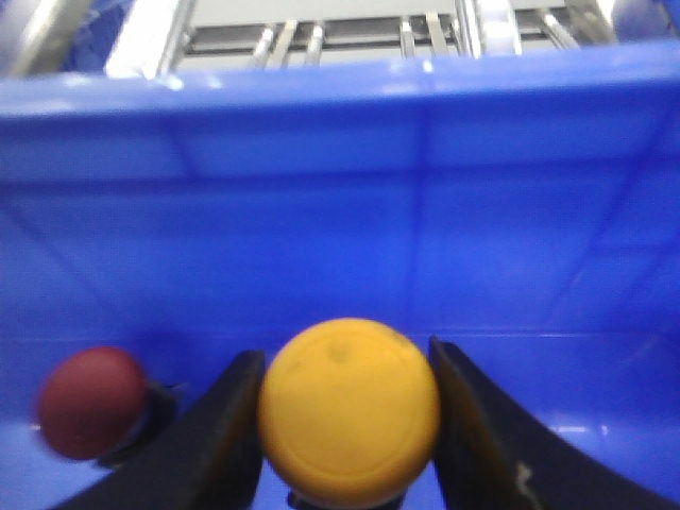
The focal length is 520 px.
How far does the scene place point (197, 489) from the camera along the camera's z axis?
6.7cm

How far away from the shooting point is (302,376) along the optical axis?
11.0 cm

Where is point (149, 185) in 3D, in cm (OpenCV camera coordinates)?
(-6.2, -1.9, 16.6)

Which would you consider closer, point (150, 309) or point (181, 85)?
point (181, 85)

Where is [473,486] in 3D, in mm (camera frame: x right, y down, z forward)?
(21, 39, 84)

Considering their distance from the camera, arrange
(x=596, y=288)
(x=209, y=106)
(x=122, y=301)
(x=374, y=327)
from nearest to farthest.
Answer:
(x=374, y=327)
(x=209, y=106)
(x=596, y=288)
(x=122, y=301)

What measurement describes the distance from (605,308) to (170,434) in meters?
0.201

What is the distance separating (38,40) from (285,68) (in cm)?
39.8

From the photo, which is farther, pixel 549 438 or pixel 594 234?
pixel 594 234

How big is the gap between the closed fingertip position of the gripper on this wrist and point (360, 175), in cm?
6.8

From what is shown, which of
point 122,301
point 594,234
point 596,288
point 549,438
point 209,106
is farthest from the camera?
point 122,301

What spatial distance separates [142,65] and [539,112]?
0.373 metres

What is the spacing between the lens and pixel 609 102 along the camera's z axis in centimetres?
13.5

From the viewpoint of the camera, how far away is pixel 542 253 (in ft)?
0.627

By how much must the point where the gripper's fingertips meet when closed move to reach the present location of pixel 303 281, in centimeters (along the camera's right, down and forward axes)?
(-1.7, -1.7, 9.5)

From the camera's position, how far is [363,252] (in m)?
0.194

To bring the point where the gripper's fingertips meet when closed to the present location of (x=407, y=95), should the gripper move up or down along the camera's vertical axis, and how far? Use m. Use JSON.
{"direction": "up", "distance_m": 0.071}

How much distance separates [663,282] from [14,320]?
0.950ft

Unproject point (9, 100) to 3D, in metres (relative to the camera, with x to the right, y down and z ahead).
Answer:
(-0.095, -0.041, 0.149)

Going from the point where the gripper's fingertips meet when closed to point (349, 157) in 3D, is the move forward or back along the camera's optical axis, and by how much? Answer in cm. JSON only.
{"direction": "forward", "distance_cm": 3.6}

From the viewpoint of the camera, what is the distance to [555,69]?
0.444 ft

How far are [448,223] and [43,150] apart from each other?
0.422 ft

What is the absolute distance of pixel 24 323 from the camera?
0.255 meters

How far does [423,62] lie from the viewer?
0.467 feet

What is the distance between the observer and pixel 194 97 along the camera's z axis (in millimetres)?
142

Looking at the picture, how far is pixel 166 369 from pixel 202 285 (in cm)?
6.7

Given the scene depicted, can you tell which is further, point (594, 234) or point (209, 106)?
point (594, 234)
